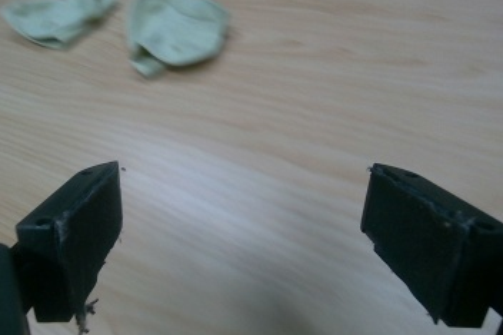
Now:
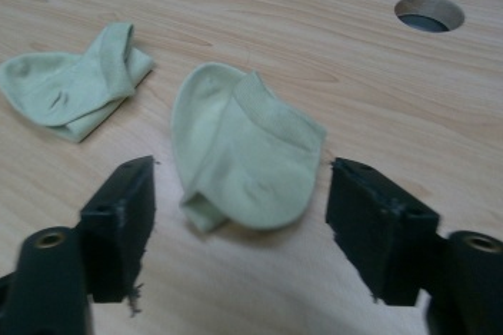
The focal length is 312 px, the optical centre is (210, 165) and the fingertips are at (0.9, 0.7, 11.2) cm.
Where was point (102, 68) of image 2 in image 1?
[78, 3]
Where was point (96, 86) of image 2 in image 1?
[74, 13]
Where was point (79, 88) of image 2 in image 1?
[62, 16]
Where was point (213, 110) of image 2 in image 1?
[157, 19]
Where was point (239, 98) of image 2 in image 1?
[176, 6]
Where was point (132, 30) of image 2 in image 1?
out of view
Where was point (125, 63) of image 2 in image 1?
out of view
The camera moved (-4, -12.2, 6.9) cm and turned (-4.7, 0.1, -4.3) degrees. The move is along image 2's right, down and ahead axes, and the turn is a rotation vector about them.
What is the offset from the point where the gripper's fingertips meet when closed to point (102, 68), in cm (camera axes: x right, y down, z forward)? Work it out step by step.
In image 1: (78, 3)
Lens distortion: small
Corrected for the turn = (78, 3) rotated by (4.7, -0.1, 4.3) degrees = (85, -41)
Parallax in y = -41 - 68 = -109 px
Pixels from centre = -41 - 165 = -206 px
Depth = (focal length × move down - pixels from centre × move ahead) / parallax = (312 × (-12.2) - (-206) × 6.9) / (-109) = (-3806.4 - (-1421.4)) / (-109) = -2385 / (-109) = 21.9 cm
Right of the camera ≈ -7.7 cm
Down from the camera ≈ -6.9 cm
Offset = (right, down, depth) - fingertips = (-7.7, -6.9, 21.9) - (0.9, 0.7, 11.2) = (-8.6, -7.6, 10.7) cm
Between the fingers? no
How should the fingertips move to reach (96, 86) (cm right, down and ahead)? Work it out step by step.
In image 1: (74, 13)
Lens distortion: small
Corrected for the turn = (74, 13) rotated by (4.7, -0.1, 4.3) degrees = (80, -31)
Parallax in y = -31 - 86 = -117 px
Pixels from centre = -31 - 165 = -196 px
Depth = (focal length × move down - pixels from centre × move ahead) / parallax = (312 × (-12.2) - (-196) × 6.9) / (-117) = (-3806.4 - (-1352.4)) / (-117) = -2454 / (-117) = 21.0 cm
Right of the camera ≈ -7.8 cm
Down from the camera ≈ -5.4 cm
Offset = (right, down, depth) - fingertips = (-7.8, -5.4, 21.0) - (0.9, 0.7, 11.2) = (-8.7, -6.1, 9.8) cm
Between the fingers? no
